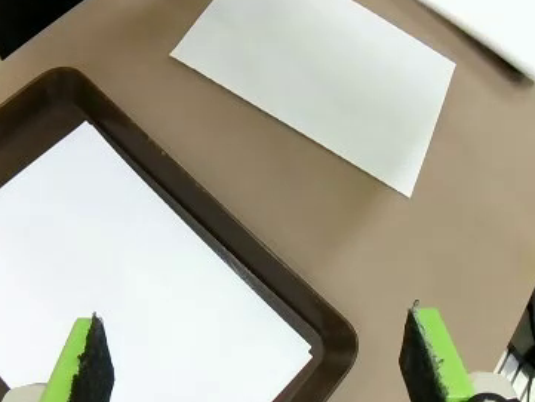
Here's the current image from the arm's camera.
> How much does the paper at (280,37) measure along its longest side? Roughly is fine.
At full length, the paper at (280,37) measures close to 0.30m.
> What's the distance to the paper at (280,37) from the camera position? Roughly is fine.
Along the camera's viewing axis, the paper at (280,37) is 0.60m out.
